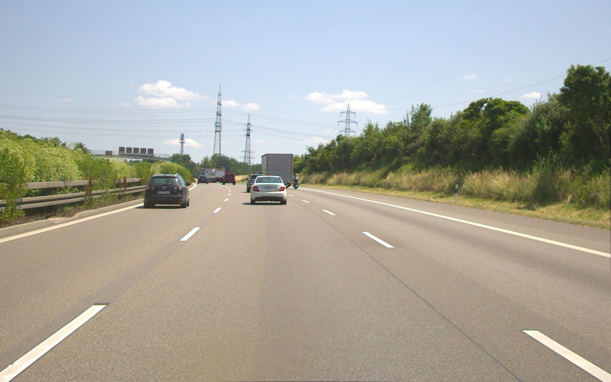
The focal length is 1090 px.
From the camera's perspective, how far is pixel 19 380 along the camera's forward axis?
804cm

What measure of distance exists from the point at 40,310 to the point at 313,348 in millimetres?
3786

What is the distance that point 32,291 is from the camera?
13933mm

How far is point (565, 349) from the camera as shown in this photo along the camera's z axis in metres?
9.62

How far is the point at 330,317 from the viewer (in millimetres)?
11683

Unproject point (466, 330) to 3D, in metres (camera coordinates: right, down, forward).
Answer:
(1.60, 1.41, 10.74)

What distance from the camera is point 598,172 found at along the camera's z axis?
5174cm

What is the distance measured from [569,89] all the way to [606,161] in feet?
12.8

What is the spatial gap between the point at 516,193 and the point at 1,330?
168 ft

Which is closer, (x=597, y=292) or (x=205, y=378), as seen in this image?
(x=205, y=378)

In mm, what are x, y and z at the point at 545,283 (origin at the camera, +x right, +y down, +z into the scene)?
(3453, 1368, 15551)

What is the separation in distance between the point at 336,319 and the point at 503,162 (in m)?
64.9

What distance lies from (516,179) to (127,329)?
5166cm

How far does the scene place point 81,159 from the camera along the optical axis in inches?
1525

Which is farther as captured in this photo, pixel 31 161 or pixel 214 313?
pixel 31 161

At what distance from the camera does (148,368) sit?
8.51 m

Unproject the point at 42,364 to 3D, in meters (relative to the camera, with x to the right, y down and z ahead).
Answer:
(-2.09, 1.41, 8.71)

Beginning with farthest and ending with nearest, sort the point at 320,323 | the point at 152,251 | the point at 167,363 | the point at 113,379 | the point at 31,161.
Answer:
the point at 31,161, the point at 152,251, the point at 320,323, the point at 167,363, the point at 113,379

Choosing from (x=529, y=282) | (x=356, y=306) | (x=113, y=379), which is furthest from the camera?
(x=529, y=282)

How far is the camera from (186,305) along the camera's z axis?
1261 cm

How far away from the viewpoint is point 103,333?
1039cm

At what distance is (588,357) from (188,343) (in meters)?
3.49

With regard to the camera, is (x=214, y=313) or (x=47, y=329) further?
(x=214, y=313)
